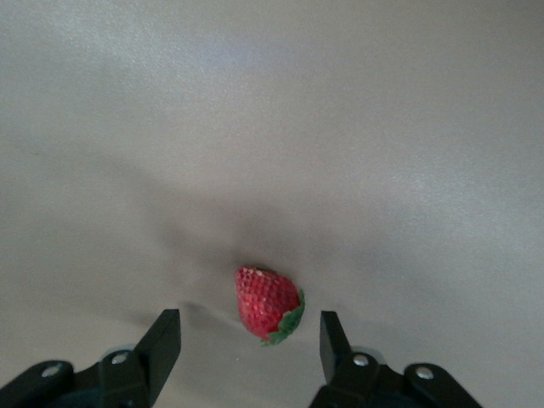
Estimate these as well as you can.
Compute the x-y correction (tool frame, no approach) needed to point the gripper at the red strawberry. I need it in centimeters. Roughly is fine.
1 cm to the right, then 2 cm up
